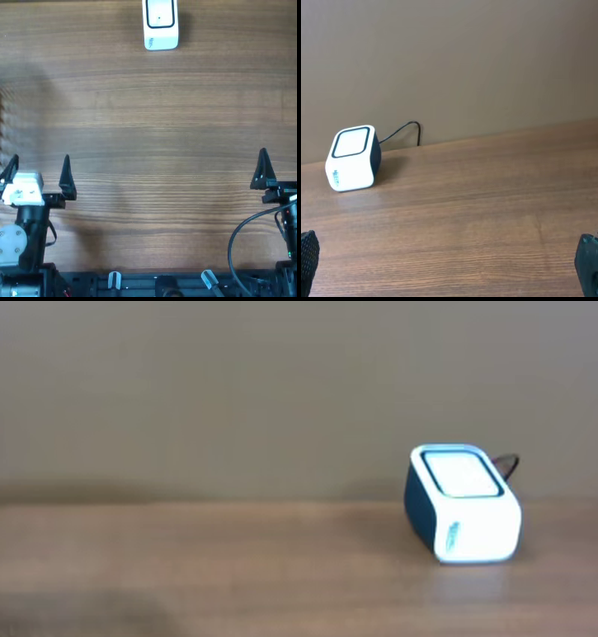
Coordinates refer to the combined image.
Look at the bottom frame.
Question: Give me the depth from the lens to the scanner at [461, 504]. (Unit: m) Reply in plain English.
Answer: In camera coordinates, the scanner at [461, 504] has a depth of 0.484 metres.

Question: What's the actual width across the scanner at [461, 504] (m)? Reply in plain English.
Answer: From the image, the width of the scanner at [461, 504] is estimated at 0.117 metres.

